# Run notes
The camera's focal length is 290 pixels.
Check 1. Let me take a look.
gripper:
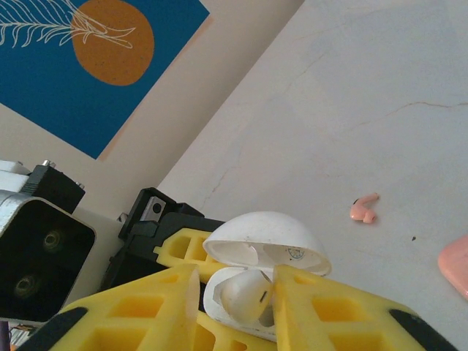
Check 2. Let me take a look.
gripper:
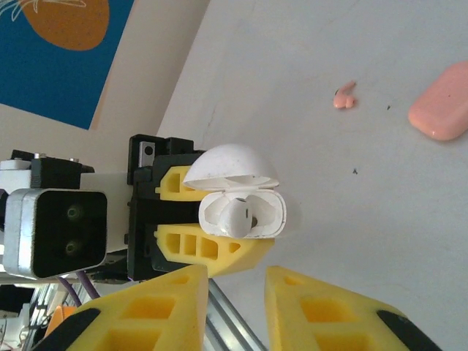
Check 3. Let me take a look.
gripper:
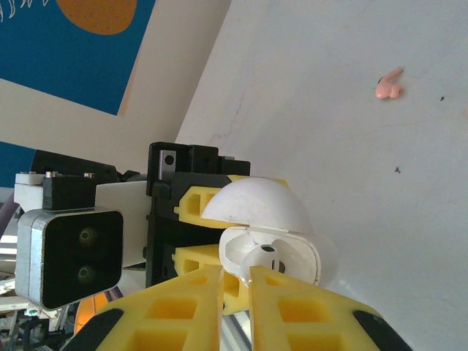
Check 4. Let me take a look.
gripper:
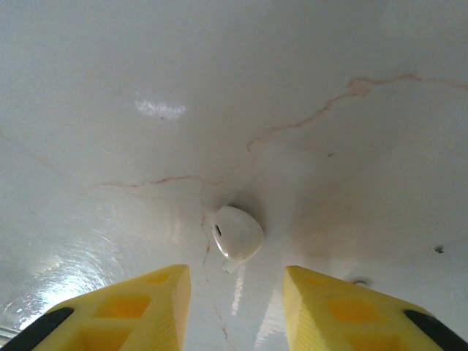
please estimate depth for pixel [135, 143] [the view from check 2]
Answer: 19.3 centimetres, roughly.
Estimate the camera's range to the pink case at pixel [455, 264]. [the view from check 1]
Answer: Maybe 18.6 centimetres.
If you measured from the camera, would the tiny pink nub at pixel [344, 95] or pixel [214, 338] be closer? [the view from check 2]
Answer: The tiny pink nub at pixel [344, 95], I think.
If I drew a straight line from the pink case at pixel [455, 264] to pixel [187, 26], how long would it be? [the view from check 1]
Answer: Close to 62.9 centimetres.
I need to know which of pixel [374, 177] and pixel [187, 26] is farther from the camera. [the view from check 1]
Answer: Pixel [187, 26].
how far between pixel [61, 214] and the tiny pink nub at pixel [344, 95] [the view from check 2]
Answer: About 27.9 centimetres, straight-line.
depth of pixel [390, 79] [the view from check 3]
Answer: Depth: 27.7 centimetres.
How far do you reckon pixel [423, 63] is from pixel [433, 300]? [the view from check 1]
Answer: Somewhere around 25.3 centimetres.
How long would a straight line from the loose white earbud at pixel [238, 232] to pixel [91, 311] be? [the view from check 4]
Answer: It's about 4.2 centimetres.
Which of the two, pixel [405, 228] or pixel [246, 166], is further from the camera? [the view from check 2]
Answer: The more distant is pixel [405, 228].
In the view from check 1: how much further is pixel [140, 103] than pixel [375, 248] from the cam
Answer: 38.6 centimetres farther.
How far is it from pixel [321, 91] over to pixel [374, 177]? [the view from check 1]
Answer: They're about 18.4 centimetres apart.
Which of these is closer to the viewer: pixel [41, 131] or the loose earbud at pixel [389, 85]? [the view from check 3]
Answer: The loose earbud at pixel [389, 85] is the nearer one.
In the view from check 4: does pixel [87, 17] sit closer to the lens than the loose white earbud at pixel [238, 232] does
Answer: Yes.
